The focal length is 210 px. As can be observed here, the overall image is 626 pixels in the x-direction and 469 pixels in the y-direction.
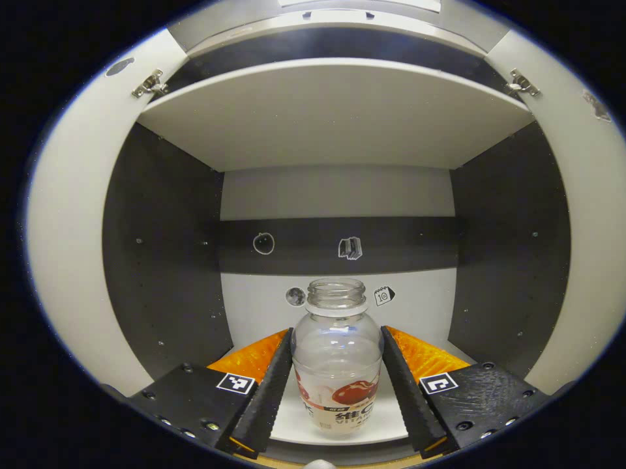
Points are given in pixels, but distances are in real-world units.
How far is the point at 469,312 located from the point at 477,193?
0.799 ft

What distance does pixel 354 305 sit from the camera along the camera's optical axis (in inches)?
4.32

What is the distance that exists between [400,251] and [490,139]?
0.891 feet

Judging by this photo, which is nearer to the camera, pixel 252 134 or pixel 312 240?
pixel 252 134

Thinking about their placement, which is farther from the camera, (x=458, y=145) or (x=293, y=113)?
(x=458, y=145)

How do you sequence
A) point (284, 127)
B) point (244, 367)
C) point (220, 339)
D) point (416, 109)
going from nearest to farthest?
point (244, 367) < point (416, 109) < point (284, 127) < point (220, 339)

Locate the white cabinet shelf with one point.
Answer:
[294,423]

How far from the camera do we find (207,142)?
0.246 m

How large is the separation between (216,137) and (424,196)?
1.211 feet

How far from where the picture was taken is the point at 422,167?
1.159 ft

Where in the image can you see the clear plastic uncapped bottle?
(338, 355)

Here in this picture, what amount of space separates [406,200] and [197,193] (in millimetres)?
368

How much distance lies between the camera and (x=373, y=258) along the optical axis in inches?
14.14

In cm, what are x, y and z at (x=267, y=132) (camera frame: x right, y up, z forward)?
(-6.5, 15.0, 24.2)

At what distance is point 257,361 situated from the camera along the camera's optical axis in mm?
95

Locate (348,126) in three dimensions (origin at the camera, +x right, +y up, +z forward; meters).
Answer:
(0.039, 0.154, 0.229)

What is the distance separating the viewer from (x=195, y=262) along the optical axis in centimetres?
30.4

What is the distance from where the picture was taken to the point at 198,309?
29.2cm

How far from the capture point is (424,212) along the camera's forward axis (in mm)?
354
